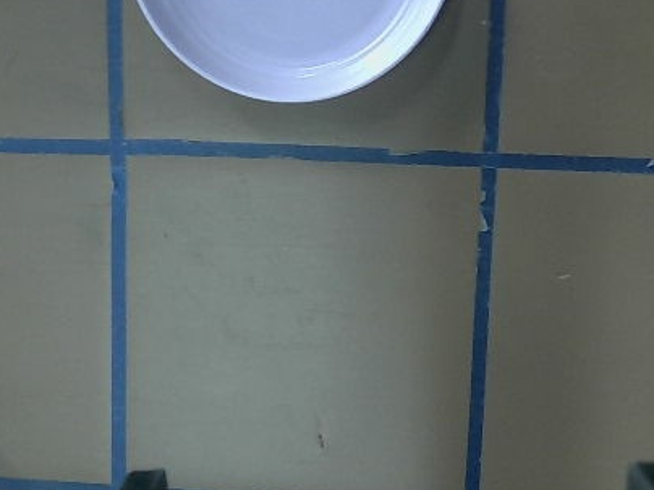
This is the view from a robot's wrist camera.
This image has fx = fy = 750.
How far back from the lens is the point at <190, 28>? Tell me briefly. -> About 465 mm from the camera.
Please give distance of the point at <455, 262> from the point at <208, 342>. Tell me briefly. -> Around 174 mm.
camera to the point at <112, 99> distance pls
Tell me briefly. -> 489 mm, roughly.
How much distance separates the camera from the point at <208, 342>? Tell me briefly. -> Roughly 510 mm.
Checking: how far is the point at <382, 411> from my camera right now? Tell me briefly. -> 511 mm or so.
